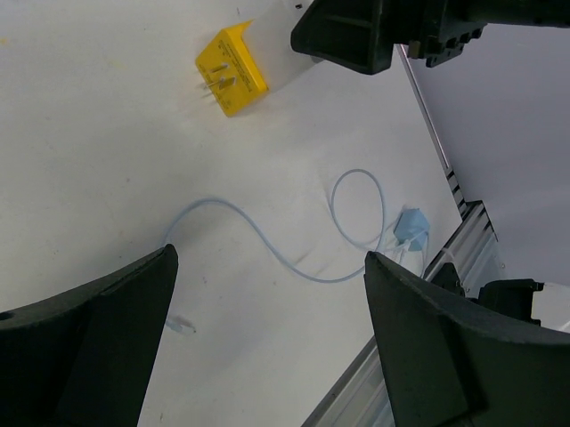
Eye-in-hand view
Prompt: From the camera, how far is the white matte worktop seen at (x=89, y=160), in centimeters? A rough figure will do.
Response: That's 26 centimeters.

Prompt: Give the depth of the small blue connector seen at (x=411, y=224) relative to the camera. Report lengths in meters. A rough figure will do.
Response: 0.47 meters.

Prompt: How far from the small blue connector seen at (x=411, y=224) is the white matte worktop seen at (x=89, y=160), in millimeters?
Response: Just about 387 millimeters.

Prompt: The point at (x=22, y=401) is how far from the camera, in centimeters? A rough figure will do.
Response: Somewhere near 7 centimeters.

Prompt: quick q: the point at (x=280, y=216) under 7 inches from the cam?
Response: no

